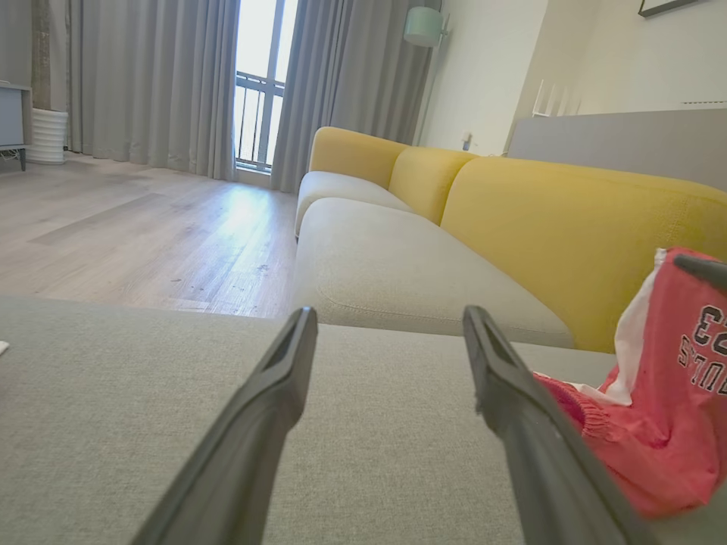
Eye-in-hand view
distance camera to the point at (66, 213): 180.2 centimeters
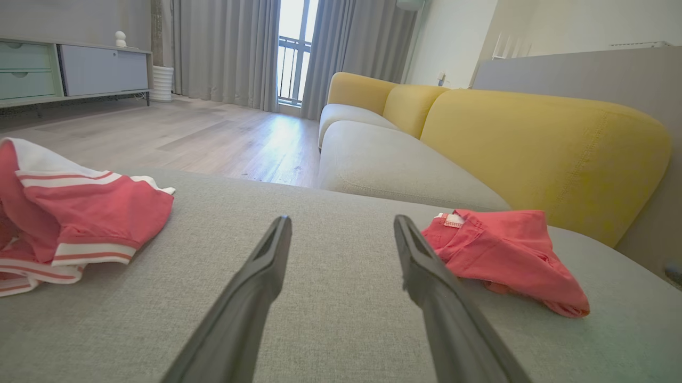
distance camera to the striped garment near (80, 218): 19.7 centimeters
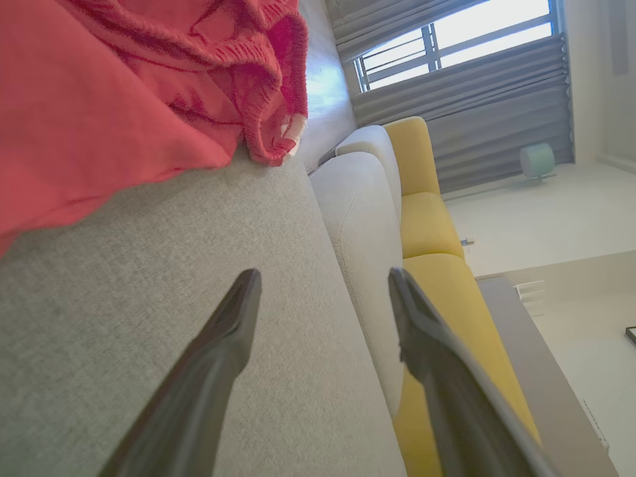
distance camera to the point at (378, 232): 91.6 centimeters
